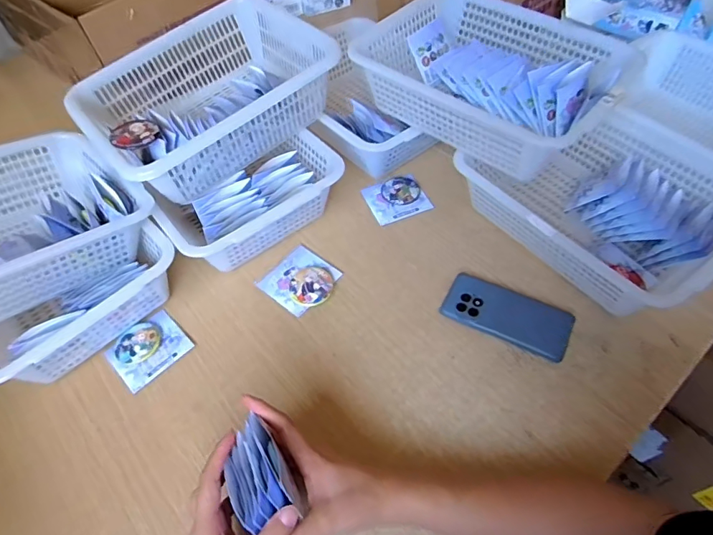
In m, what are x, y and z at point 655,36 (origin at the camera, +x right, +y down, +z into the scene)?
(0.539, -0.415, 0.850)

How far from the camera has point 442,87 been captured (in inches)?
28.52

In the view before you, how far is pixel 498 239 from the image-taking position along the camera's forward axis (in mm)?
694

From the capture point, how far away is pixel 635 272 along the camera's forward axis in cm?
64.7

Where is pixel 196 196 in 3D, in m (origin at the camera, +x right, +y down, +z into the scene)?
(-0.221, -0.099, 0.652)

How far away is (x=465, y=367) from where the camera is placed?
1.947 ft

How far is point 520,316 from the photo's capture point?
2.034 ft

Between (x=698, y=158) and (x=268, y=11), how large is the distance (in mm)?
661

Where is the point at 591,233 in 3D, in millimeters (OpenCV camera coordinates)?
(346, -50, 695)

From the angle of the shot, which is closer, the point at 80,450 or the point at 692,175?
the point at 80,450

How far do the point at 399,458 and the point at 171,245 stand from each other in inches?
15.06

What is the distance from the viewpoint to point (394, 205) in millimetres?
740

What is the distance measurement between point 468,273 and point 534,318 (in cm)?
10.5

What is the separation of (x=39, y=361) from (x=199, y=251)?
0.219 m

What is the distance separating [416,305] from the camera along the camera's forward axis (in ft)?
2.112

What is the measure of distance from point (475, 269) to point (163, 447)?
0.461 m

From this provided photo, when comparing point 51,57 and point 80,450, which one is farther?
point 51,57

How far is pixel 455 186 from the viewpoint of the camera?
753 millimetres

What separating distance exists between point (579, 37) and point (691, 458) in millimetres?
736

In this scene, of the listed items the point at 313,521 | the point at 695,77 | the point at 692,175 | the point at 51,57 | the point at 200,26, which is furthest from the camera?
the point at 51,57

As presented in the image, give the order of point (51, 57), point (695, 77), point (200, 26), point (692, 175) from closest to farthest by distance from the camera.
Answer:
1. point (692, 175)
2. point (200, 26)
3. point (695, 77)
4. point (51, 57)

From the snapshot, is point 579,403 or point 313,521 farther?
point 579,403

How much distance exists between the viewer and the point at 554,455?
0.529 m
